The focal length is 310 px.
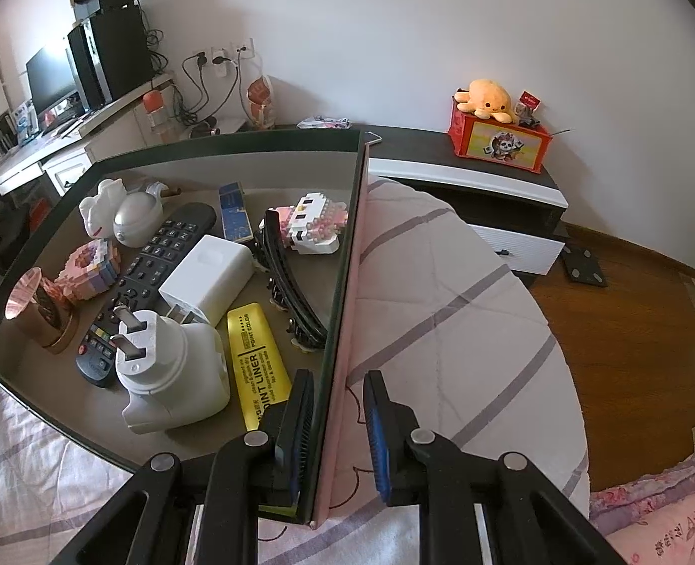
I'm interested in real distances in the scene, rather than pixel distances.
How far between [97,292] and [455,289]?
0.815 feet

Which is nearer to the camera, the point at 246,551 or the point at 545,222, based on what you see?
the point at 246,551

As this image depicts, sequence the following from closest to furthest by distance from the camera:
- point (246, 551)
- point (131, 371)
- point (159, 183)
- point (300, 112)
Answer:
1. point (246, 551)
2. point (131, 371)
3. point (159, 183)
4. point (300, 112)

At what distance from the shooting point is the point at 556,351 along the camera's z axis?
0.505 ft

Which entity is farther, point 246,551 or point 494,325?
point 494,325

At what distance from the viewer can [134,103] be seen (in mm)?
745

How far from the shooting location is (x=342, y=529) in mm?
100

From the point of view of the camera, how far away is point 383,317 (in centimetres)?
16.9

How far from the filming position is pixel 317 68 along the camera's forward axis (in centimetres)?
90.5

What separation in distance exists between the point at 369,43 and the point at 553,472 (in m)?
1.149

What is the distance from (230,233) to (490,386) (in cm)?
18.0

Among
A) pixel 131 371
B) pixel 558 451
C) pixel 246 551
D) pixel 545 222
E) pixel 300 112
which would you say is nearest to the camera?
pixel 246 551

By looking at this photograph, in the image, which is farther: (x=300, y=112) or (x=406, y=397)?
(x=300, y=112)

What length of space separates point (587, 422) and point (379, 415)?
43.63 inches

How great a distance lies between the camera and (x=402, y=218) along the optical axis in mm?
219

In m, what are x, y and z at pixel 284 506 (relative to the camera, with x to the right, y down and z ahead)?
(-0.015, 0.054, 0.059)

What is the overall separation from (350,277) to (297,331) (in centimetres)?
3.9

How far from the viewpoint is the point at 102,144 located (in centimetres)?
66.2

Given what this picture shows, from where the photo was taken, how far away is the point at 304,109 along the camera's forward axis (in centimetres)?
103.8

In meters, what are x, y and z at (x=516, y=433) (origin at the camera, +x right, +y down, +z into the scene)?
(0.085, 0.073, 0.124)

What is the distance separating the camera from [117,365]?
93 mm

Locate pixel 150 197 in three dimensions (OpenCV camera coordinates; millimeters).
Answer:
(-150, -68, 196)

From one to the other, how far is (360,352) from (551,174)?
1.368 metres
